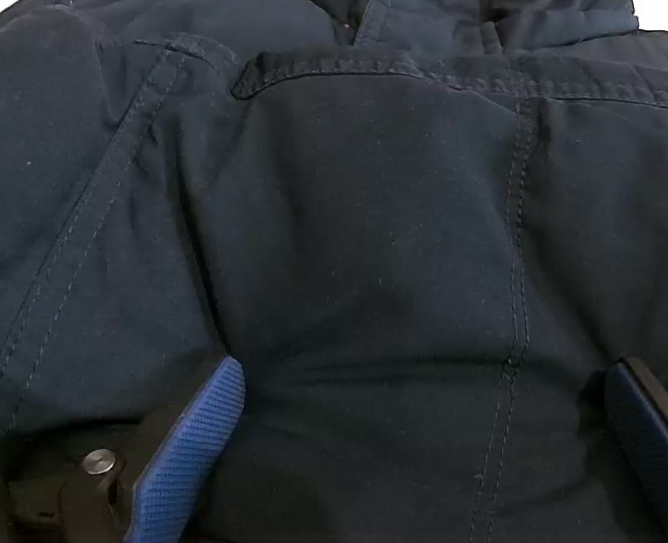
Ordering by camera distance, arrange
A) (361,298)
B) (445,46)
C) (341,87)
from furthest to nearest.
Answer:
(445,46)
(341,87)
(361,298)

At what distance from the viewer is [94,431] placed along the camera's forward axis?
0.099 meters

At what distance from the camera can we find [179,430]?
81mm

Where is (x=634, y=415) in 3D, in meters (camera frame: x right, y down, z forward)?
(0.059, 0.031, 0.080)

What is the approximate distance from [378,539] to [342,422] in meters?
0.027

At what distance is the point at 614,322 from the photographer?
10.0cm

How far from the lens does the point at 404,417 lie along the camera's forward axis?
0.097 m

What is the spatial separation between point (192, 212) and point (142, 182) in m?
0.019

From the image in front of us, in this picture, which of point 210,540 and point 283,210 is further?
point 283,210

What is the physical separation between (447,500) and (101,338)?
0.275 feet

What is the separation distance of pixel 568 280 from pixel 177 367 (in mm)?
95

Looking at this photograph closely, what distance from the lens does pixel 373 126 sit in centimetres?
11.6

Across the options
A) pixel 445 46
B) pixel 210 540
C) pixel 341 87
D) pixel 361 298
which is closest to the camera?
pixel 210 540

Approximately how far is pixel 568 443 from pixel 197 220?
0.101 m

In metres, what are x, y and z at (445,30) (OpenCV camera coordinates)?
(0.043, -0.100, 0.177)

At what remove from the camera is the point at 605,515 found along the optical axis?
0.076 meters

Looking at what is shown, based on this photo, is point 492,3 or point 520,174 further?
point 492,3

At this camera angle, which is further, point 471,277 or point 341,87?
point 341,87

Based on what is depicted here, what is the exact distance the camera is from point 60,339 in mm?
100

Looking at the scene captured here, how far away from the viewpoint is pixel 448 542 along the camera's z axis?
0.261 feet

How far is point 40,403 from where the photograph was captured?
92 millimetres

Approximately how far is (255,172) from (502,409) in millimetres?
82

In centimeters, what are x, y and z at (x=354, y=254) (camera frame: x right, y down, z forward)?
(0.5, -0.4, 10.6)
